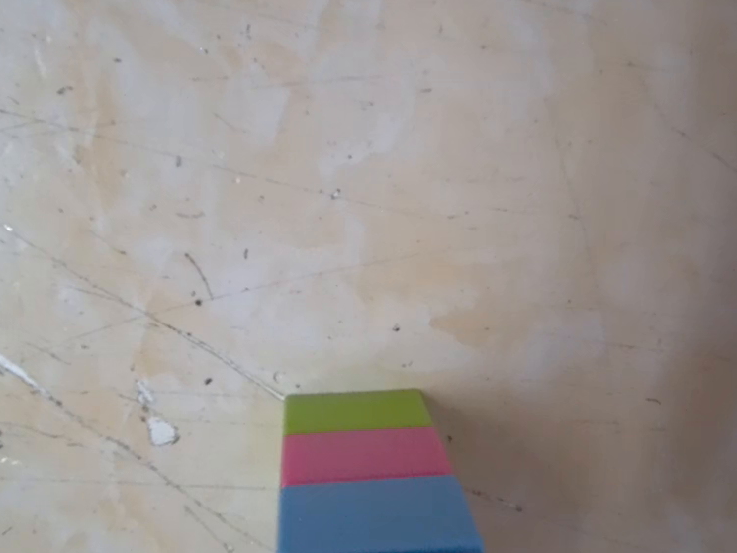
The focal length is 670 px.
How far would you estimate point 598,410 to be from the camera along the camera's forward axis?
16.0 cm

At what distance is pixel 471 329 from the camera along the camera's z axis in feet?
0.501

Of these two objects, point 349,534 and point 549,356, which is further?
point 549,356

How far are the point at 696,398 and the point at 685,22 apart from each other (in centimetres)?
8.1

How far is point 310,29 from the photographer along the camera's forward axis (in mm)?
137

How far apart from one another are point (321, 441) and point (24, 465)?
71 mm

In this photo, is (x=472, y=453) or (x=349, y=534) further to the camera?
(x=472, y=453)

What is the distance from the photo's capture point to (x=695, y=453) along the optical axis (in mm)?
165

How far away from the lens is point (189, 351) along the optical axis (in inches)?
5.78

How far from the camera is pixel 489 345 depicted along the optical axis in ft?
0.505

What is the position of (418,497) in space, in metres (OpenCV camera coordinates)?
(0.009, 0.035, 0.110)

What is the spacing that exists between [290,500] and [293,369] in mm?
44

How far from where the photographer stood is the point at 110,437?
0.488ft

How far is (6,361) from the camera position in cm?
14.3

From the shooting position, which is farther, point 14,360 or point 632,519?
point 632,519

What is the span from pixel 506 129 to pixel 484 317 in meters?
0.039

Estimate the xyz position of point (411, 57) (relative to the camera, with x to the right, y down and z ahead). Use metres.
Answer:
(0.009, -0.041, 0.140)
